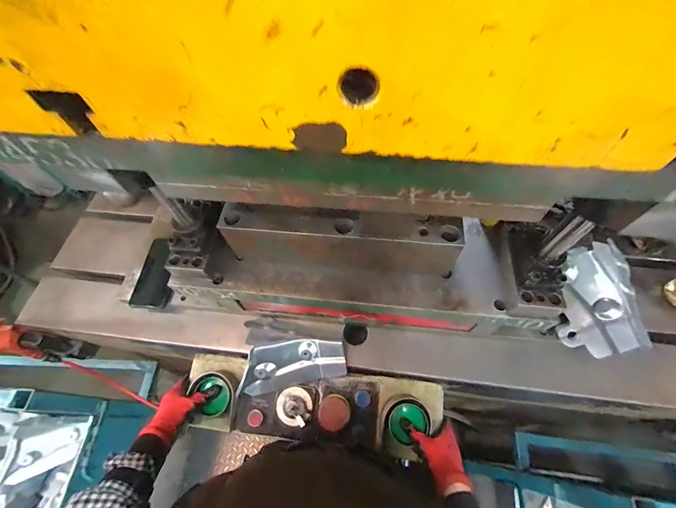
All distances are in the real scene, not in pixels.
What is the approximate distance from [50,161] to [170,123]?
16.3 centimetres

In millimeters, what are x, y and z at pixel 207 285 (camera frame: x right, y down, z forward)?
(-229, 55, 546)

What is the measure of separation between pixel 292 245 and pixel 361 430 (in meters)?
0.368

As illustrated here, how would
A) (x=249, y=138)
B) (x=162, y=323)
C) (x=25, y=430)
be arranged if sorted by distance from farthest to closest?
1. (x=25, y=430)
2. (x=162, y=323)
3. (x=249, y=138)

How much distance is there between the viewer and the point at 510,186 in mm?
260

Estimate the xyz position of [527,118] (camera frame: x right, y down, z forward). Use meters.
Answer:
(0.113, -0.080, 0.185)

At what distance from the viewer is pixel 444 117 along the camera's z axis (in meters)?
0.192

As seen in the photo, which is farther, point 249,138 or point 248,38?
point 249,138

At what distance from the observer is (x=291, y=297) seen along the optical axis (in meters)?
0.539

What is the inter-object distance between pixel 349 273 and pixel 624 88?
0.414 metres

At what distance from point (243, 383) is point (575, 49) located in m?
0.616

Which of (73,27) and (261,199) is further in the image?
(261,199)

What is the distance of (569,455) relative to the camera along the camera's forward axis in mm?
1510

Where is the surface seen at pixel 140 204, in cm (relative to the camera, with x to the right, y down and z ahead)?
(-51.1, -12.7, 80.6)

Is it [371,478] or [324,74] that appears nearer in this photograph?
[324,74]

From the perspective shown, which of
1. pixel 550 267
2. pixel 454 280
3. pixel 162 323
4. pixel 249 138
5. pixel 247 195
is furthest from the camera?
pixel 162 323

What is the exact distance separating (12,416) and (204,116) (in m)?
1.151

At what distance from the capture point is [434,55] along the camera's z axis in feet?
0.524

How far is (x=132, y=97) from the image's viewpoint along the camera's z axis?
0.680 ft

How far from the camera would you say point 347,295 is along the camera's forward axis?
21.03 inches

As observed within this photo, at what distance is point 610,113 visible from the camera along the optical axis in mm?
177

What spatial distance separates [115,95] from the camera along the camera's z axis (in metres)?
0.207

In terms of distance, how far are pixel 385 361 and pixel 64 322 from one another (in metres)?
0.700
